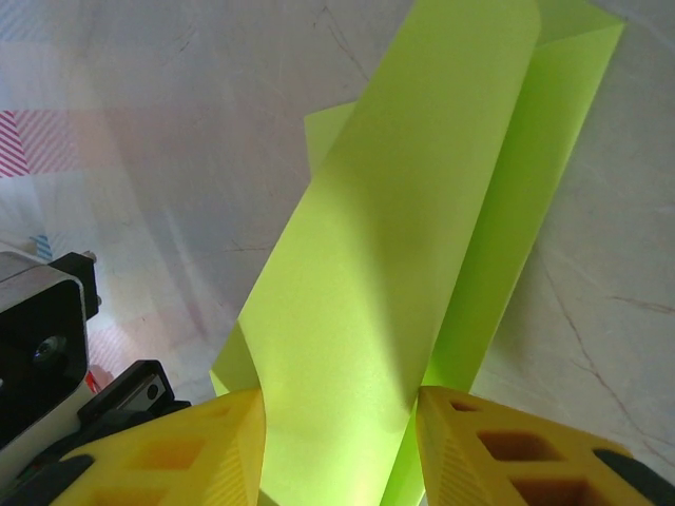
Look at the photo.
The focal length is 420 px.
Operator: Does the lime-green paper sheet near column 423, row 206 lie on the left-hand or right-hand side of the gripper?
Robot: Pretty sure it's right.
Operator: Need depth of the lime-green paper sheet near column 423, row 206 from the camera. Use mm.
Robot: That's 75 millimetres.
